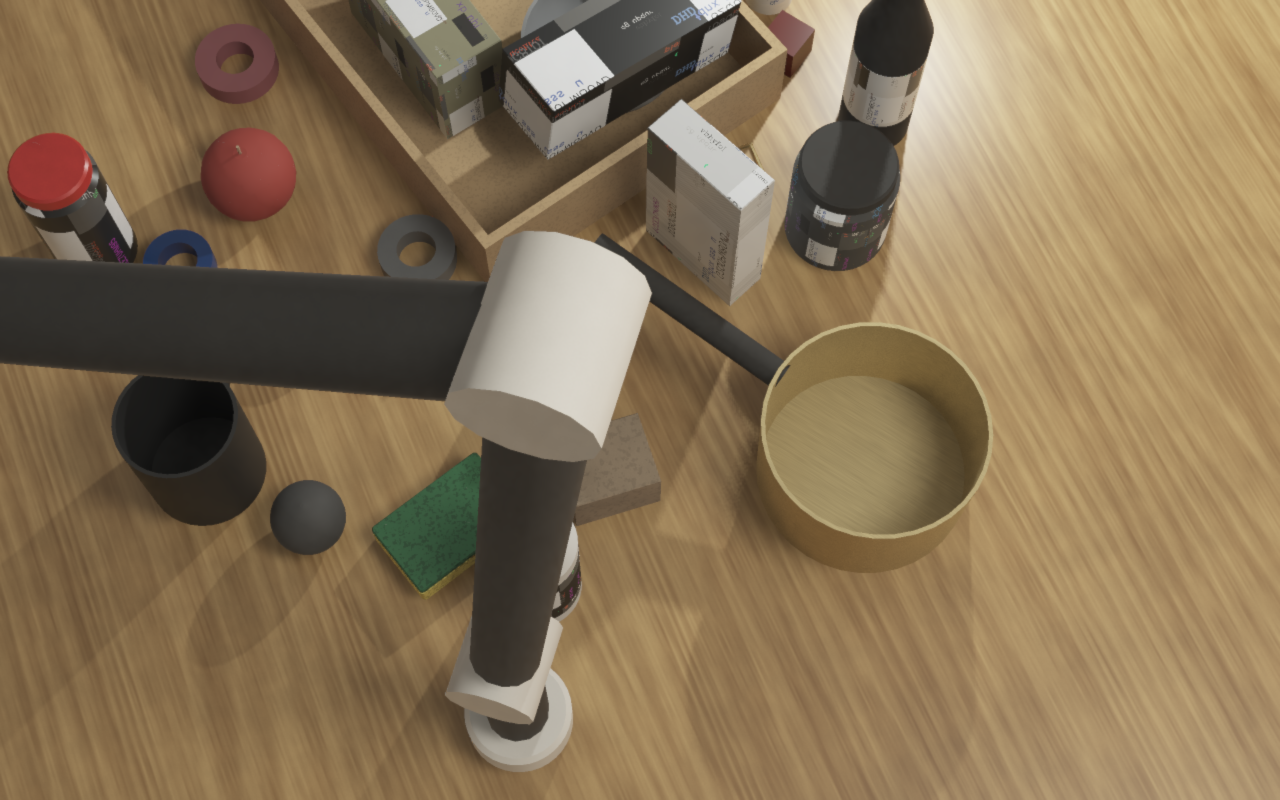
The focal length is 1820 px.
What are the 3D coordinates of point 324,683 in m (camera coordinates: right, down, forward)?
(-0.235, 0.211, 1.355)

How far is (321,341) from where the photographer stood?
0.682 metres

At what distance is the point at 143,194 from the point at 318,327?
0.886 metres

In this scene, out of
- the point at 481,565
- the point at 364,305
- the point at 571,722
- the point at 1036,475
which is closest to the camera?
the point at 364,305

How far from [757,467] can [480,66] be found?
393 mm

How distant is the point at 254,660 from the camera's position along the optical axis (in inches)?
53.58

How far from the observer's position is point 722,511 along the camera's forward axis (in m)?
1.406

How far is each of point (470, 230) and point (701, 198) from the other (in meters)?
0.187

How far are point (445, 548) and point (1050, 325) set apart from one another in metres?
0.517

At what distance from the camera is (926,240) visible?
1494 millimetres

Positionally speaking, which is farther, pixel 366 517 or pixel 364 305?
pixel 366 517

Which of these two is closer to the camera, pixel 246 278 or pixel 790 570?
pixel 246 278

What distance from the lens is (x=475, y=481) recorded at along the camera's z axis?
1387mm

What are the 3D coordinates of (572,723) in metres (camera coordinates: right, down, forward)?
(-0.050, 0.238, 1.335)

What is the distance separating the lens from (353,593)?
4.530ft

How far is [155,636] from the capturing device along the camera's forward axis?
1368 millimetres

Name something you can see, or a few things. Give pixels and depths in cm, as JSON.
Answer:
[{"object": "sponge", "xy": [435, 529], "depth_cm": 137.3}]

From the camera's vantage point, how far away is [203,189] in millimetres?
1464
